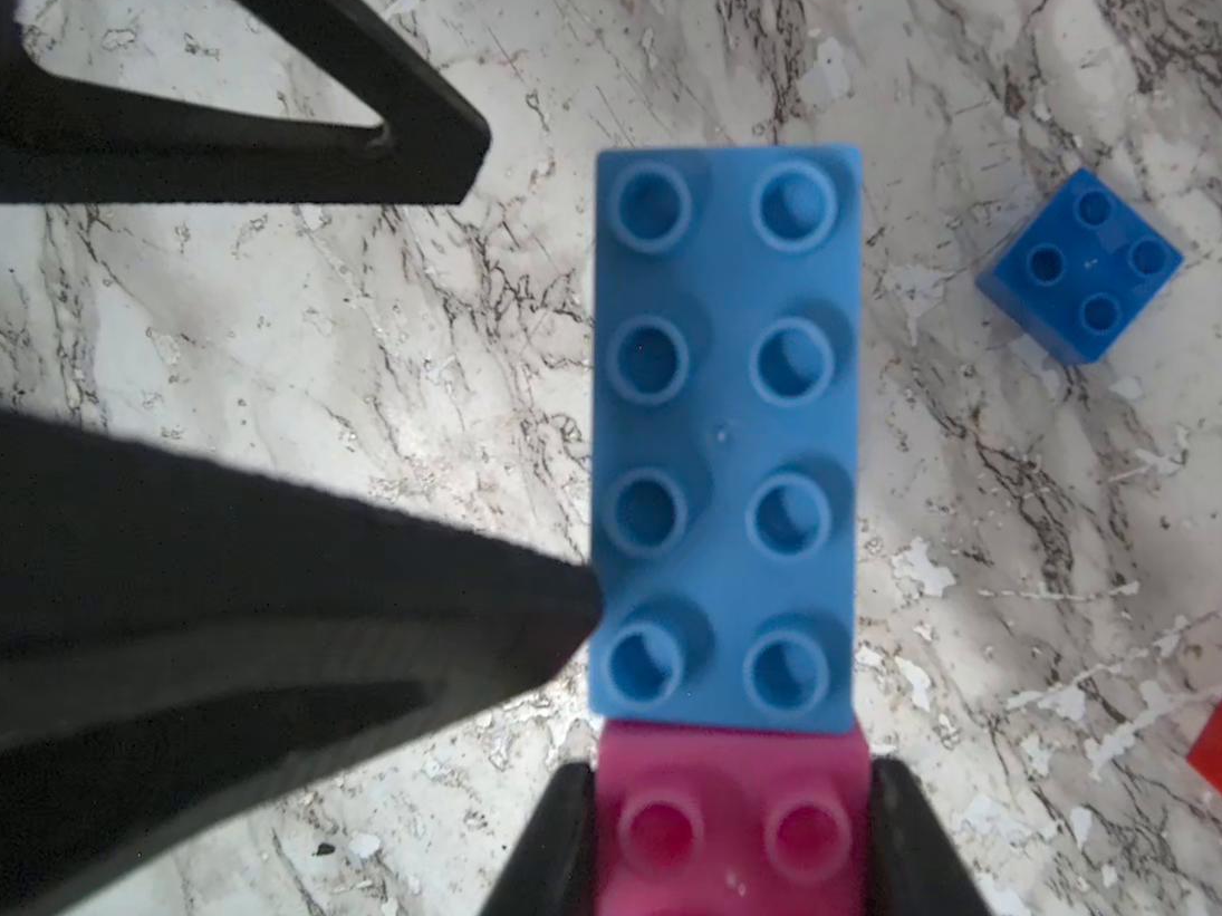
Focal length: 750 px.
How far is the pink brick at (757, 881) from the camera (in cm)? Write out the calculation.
True size: about 2.9 cm
Edges: (597, 877), (866, 884)
Size in the image = sqrt((866 - 597)^2 + (884 - 877)^2) = 269 px
Distance = focal length * true size / size in the image = 750 * 2.9 / 269 = 8.1 cm
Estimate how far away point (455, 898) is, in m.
0.211
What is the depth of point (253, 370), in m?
0.217
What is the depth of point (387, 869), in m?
0.213
